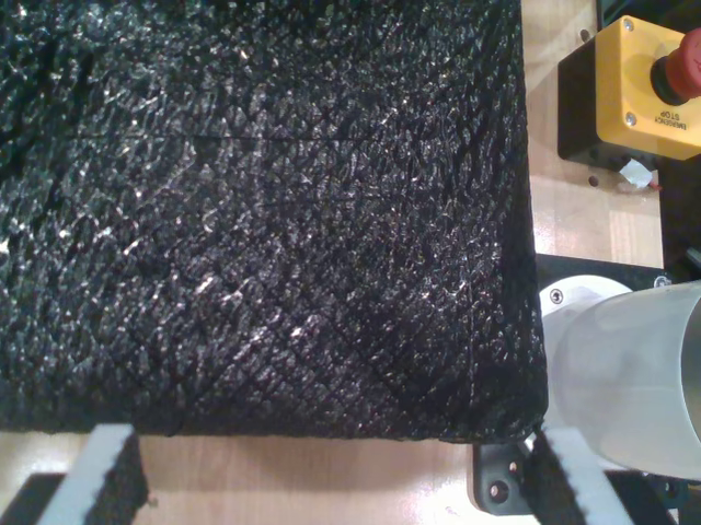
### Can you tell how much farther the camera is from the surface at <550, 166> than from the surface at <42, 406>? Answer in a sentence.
Depth-wise, the surface at <550, 166> exceeds the surface at <42, 406> by 19.5cm.

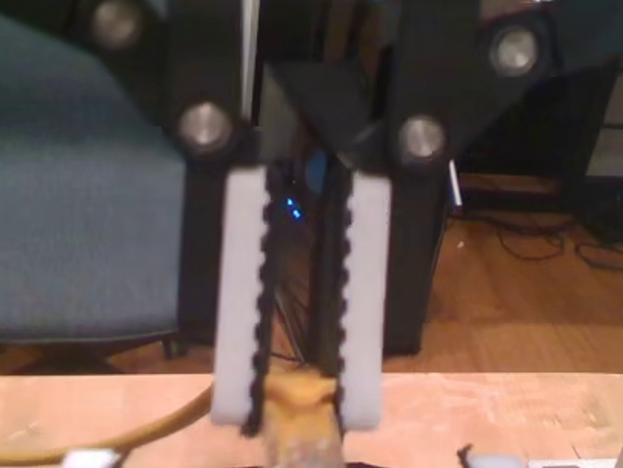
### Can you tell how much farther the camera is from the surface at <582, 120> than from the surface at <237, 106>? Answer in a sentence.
Depth-wise, the surface at <582, 120> exceeds the surface at <237, 106> by 228.2cm.

